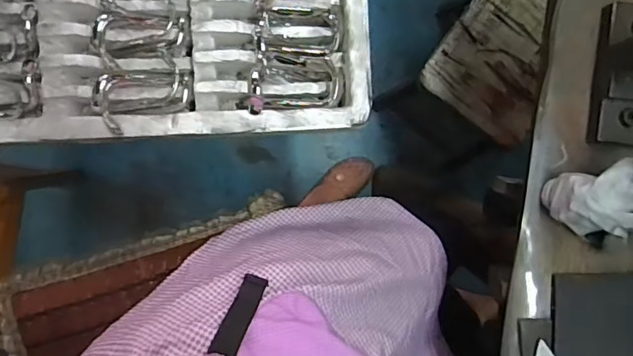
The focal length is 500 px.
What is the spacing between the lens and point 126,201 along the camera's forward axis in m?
1.259

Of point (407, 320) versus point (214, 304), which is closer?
point (214, 304)

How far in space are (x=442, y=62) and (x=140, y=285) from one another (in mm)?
615

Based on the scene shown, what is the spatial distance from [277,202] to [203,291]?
22.3cm

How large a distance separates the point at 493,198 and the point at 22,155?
1030 millimetres

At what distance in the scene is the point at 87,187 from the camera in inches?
48.25

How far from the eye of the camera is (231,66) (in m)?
0.625

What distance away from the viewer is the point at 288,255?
560 millimetres

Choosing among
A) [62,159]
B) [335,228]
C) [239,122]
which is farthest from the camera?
[62,159]

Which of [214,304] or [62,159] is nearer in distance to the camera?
[214,304]

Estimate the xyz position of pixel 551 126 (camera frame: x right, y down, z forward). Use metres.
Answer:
(0.227, -0.050, 0.488)

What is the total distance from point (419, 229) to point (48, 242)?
93.1 cm

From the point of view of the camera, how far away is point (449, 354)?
28.95 inches

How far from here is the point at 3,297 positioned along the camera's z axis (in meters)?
0.590

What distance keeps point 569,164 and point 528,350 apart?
0.608 ft

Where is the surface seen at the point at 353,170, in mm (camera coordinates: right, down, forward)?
(91, -18, 1248)

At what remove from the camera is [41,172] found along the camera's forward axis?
3.870ft

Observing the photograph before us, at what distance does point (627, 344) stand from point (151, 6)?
0.706 m

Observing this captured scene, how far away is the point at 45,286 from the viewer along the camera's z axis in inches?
23.20

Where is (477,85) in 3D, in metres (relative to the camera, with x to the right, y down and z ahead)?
(0.286, -0.165, 0.891)

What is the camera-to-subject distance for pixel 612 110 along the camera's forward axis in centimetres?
46.6

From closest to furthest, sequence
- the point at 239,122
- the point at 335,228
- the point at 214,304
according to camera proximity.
the point at 214,304 < the point at 239,122 < the point at 335,228
